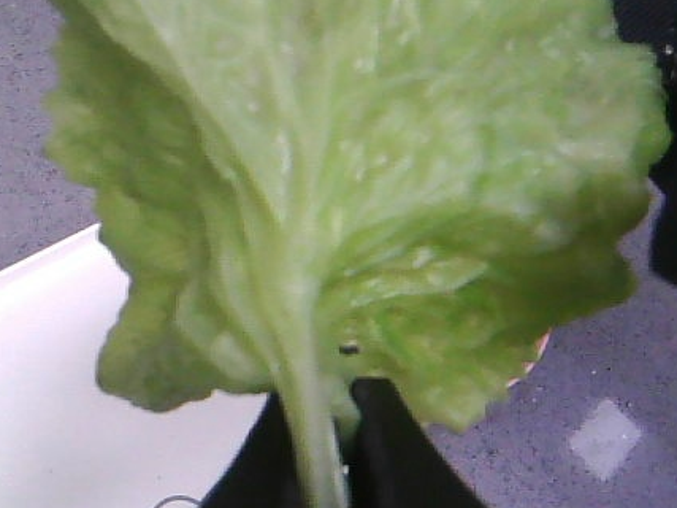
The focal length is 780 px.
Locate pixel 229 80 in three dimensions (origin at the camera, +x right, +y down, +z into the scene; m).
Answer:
(-0.013, -0.021, 0.096)

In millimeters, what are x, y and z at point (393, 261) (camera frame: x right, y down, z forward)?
(8, 1, 114)

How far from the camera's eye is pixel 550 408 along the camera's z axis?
51.9 cm

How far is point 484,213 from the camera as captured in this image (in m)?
0.115

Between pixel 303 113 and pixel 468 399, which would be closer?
pixel 303 113

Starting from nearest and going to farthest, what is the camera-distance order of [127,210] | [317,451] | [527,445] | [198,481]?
[317,451] < [127,210] < [198,481] < [527,445]

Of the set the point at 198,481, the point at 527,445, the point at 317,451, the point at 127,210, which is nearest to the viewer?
the point at 317,451

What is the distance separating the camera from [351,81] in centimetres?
10.4

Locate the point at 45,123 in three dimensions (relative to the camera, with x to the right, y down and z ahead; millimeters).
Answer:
(-195, -87, 521)

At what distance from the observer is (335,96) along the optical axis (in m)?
0.103

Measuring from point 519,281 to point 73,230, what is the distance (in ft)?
1.329

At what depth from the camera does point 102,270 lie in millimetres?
459

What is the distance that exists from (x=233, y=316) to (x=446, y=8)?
0.168 ft

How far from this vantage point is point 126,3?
3.66 inches

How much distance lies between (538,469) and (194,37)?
44.8 centimetres

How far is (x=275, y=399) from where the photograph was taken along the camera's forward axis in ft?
0.358

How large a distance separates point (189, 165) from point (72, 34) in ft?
0.083

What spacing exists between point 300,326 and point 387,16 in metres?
0.043

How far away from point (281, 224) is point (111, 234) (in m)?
0.030

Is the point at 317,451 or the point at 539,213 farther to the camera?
the point at 539,213

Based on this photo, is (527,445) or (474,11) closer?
(474,11)

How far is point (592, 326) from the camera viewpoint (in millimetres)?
572

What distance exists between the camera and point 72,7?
103 millimetres
